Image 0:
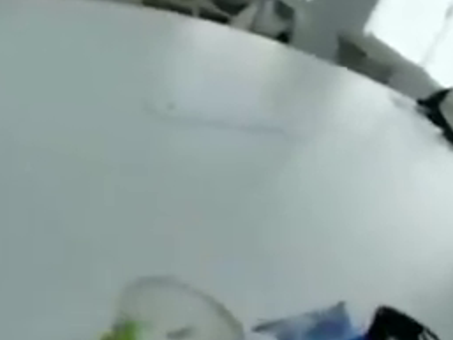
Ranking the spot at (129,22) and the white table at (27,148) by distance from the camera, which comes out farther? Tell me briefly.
The farther one is the spot at (129,22).
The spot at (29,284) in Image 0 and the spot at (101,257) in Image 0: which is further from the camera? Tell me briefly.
The farther one is the spot at (101,257) in Image 0.
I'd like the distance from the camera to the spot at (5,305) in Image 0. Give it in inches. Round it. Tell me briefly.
It's about 7 inches away.
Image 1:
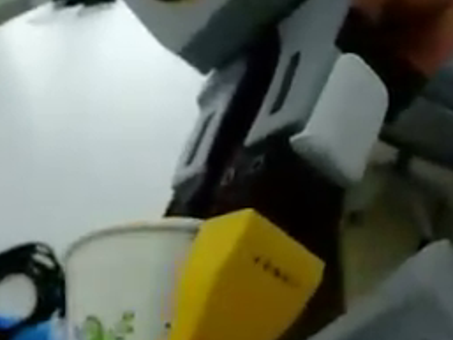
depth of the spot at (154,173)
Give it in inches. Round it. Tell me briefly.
The camera is 17 inches from the spot at (154,173).
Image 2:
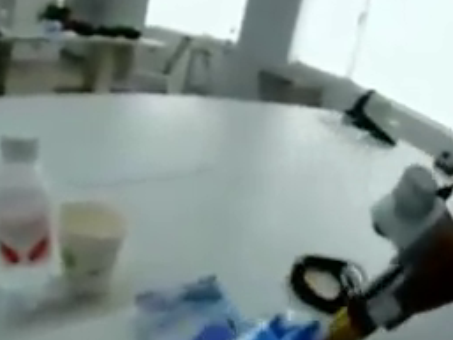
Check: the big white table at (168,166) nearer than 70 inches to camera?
yep
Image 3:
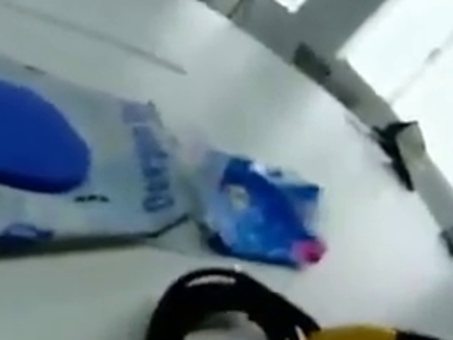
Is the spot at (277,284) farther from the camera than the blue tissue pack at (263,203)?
nope
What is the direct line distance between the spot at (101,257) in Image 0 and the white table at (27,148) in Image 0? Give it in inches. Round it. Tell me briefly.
They're about 5 inches apart.
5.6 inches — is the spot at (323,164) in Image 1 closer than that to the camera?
yep
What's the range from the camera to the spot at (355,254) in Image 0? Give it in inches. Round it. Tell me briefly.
Around 15 inches.
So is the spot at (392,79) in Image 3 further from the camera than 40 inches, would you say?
yep
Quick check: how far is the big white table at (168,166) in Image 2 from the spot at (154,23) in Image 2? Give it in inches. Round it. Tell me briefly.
I'd say 171 inches.
